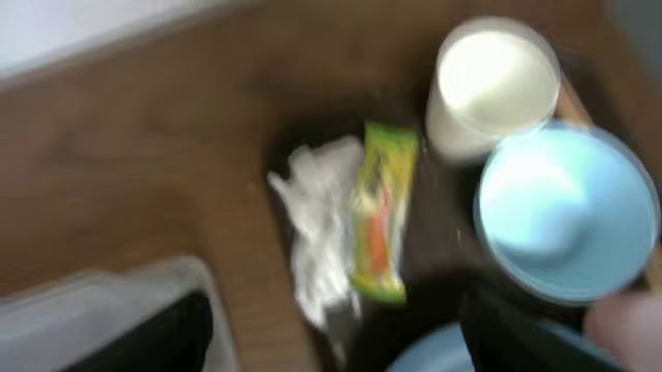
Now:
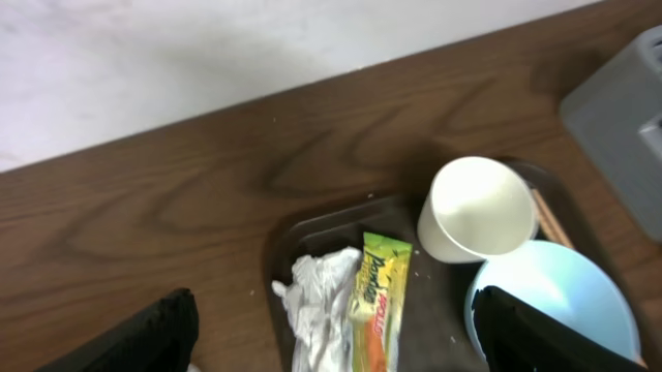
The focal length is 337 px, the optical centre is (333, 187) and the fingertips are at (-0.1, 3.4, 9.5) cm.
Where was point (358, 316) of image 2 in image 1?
[361, 210]
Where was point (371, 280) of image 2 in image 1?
[374, 174]
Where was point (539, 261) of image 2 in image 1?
[554, 150]
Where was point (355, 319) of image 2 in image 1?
[357, 213]
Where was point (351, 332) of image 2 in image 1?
[352, 225]
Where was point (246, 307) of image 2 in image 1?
[245, 200]
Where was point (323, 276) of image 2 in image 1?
[322, 169]
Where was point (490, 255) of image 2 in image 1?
[501, 134]
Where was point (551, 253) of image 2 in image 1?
[568, 141]
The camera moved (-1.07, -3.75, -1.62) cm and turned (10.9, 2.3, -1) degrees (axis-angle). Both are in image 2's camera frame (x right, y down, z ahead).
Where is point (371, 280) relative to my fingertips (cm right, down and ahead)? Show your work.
Same point in image 1: (374, 174)
Lens distortion: small
With the camera's turn undone = (374, 174) rotated by (-10.9, -2.3, 1) degrees = (360, 239)
Parallax in y = 239 − 280 = -41 px
Pixels from centre = 239 − 187 = 52 px
Depth = (focal length × move down − pixels from centre × move ahead) ÷ parallax = (337 × (-3.75) − 52 × (-1.62)) ÷ (-41) = (-1263.75 − (-84.24)) ÷ (-41) = -1179.51 ÷ (-41) = 28.8 cm
Right of the camera = (x − centre x) × depth ÷ focal length = (371 − 333) × 28.8 ÷ 337 = 3.2 cm
Down from the camera = (y − centre y) × depth ÷ focal length = (280 − 187) × 28.8 ÷ 337 = 7.9 cm
Offset = (right, down, depth) − fingertips = (3.2, 7.9, 28.8) − (-0.1, 3.4, 9.5) = (3.3, 4.5, 19.3) cm
Would closing now pinch that exact spot? no
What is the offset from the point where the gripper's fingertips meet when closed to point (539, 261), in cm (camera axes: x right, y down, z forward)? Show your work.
Same point in image 1: (554, 150)
Lens distortion: small
With the camera's turn undone = (554, 150) rotated by (-10.9, -2.3, 1) degrees = (535, 218)
Parallax in y = 218 − 261 = -43 px
Pixels from centre = 218 − 187 = 31 px
Depth = (focal length × move down − pixels from centre × move ahead) ÷ parallax = (337 × (-3.75) − 31 × (-1.62)) ÷ (-43) = (-1263.75 − (-50.22)) ÷ (-43) = -1213.53 ÷ (-43) = 28.2 cm
Right of the camera ≈ 17.5 cm
Down from the camera ≈ 6.3 cm
Offset = (right, down, depth) − fingertips = (17.5, 6.3, 28.2) − (-0.1, 3.4, 9.5) = (17.6, 2.9, 18.7) cm
Would closing now pinch that exact spot? no
